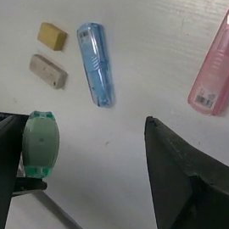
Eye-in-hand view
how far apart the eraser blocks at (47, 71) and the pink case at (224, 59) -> 0.201 metres.
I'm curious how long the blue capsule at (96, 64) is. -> 0.084 metres.
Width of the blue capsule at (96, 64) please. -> 0.026 metres.
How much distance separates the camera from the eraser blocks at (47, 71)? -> 0.380 metres.
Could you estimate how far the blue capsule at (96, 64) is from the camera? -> 0.327 metres.
